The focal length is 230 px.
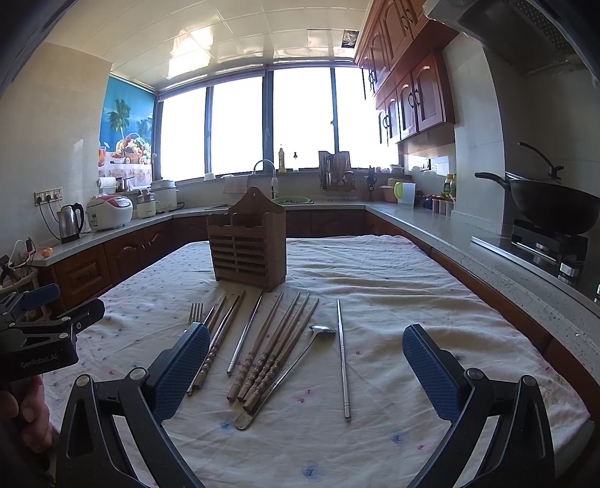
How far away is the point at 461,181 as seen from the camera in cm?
80.7

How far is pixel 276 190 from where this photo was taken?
1868 mm

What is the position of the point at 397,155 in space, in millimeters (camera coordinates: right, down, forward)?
(912, -1000, 1989)

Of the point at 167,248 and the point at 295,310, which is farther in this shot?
the point at 167,248

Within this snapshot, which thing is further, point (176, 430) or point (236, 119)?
point (236, 119)

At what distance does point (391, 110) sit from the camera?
4.720 feet

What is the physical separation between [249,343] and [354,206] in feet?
4.423

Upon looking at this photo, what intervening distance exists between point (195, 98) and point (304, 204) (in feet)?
6.217

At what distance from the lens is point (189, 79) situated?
5.859 ft

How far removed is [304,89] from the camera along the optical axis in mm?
1886

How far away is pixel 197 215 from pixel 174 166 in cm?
114.4

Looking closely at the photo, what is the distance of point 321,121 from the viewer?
6.497 feet

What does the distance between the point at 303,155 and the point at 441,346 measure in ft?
7.056

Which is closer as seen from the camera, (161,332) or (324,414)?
(324,414)

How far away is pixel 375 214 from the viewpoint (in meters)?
1.218

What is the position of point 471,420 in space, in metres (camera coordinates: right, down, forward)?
(0.048, 0.046, 0.040)

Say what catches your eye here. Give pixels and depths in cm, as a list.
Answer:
- long-handled spoon (321, 329): 28.2 cm
- metal fork (196, 312): 33.1 cm
- slatted wooden utensil holder (248, 246): 40.3 cm

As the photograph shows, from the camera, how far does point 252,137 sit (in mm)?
2061
